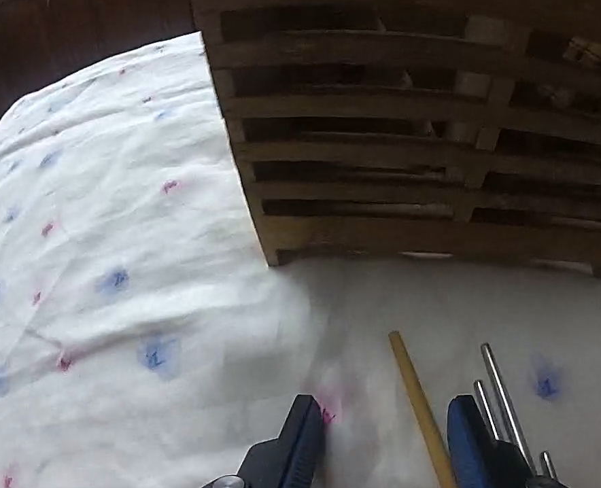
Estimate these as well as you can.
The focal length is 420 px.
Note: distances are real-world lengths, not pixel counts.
line length the spot at pixel (350, 145) to the spot at pixel (247, 354) ... 8.8cm
spatial distance the spot at pixel (383, 409) to the spot at pixel (211, 212) ... 12.2cm
estimated 3D distance, the spot at pixel (178, 177) to the spot at pixel (517, 419) ... 19.6cm
the spot at pixel (211, 212) range from camera ... 20.8cm
farther one between the spot at pixel (178, 177) and the spot at pixel (247, 354) ... the spot at pixel (178, 177)
the spot at pixel (517, 419) or the spot at pixel (100, 49) nearer camera ... the spot at pixel (517, 419)
